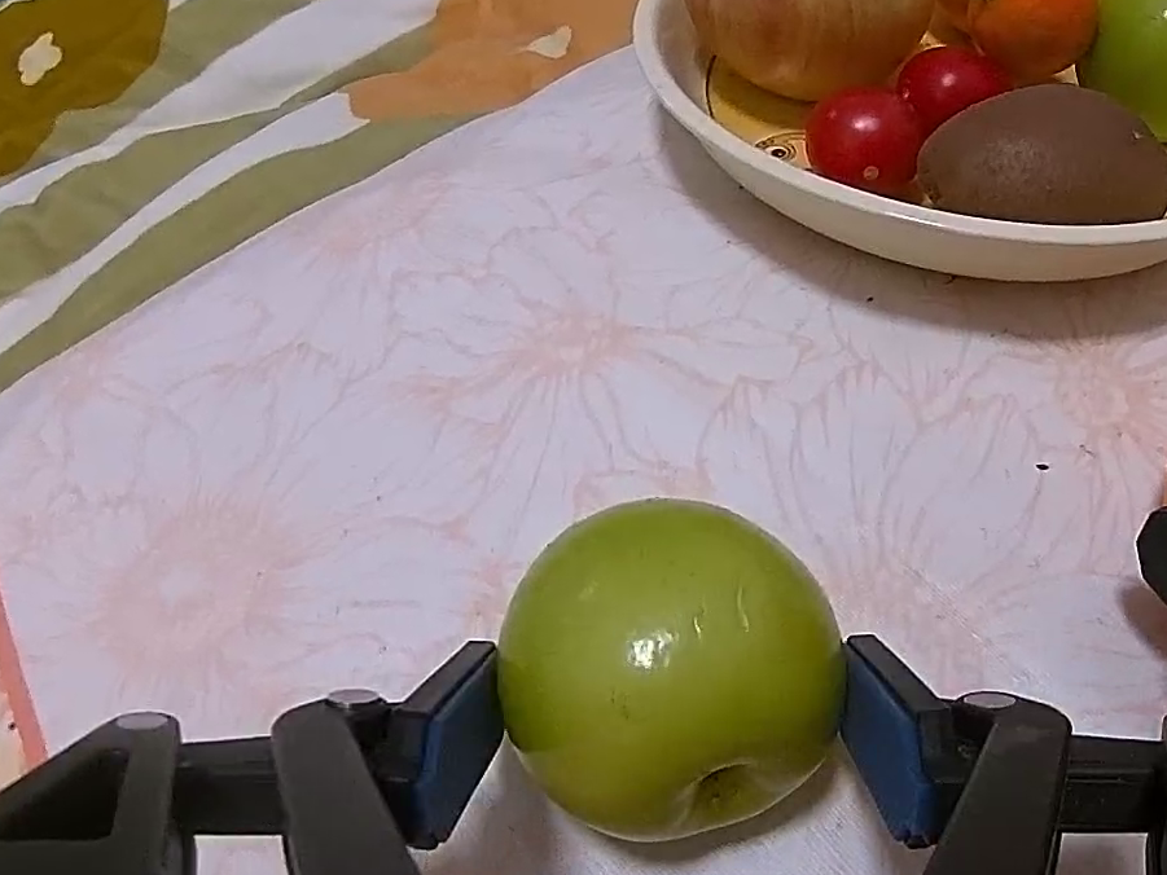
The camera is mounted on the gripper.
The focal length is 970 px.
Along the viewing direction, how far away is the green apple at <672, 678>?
4.9 inches

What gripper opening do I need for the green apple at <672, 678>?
2.0 inches

